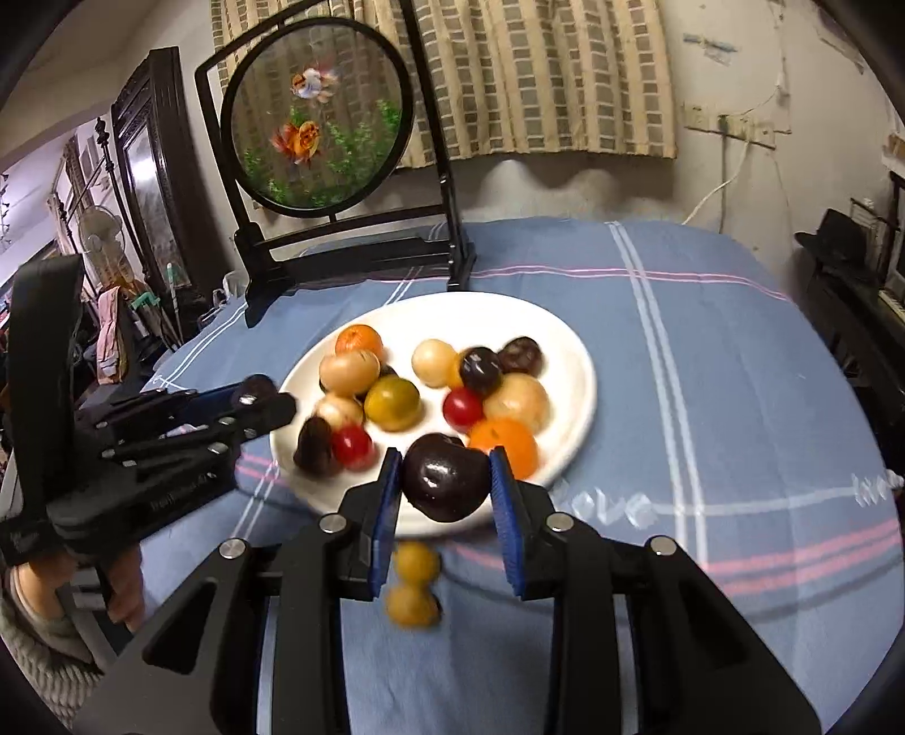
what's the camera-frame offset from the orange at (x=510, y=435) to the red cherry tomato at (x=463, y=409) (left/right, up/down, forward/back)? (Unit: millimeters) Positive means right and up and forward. [-26, 11, 41]
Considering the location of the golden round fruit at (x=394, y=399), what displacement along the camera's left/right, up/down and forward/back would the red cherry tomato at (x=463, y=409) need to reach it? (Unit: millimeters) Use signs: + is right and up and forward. [-49, 6, 9]
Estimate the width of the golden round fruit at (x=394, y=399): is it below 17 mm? no
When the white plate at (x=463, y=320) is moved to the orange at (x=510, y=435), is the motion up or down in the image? down
